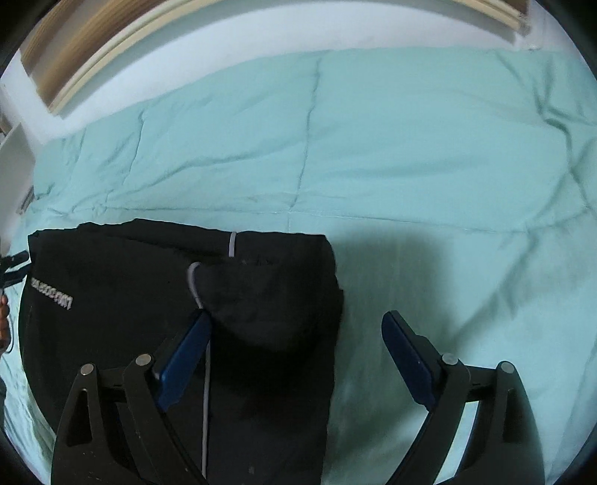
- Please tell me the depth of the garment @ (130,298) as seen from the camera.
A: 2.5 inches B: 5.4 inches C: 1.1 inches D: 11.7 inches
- B
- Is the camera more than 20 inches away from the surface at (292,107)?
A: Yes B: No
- B
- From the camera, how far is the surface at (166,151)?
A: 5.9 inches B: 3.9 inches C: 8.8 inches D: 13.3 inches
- D
